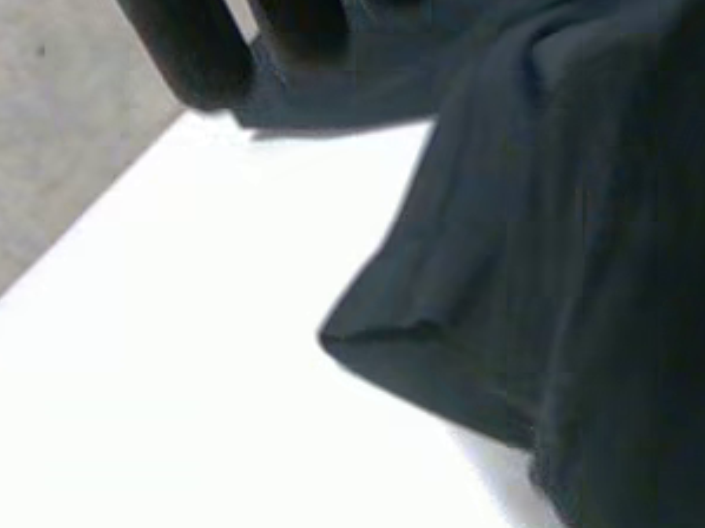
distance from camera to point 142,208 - 661 mm.
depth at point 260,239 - 537 mm.
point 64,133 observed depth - 705 mm.
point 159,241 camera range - 615 mm.
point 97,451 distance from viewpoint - 511 mm.
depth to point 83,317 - 618 mm.
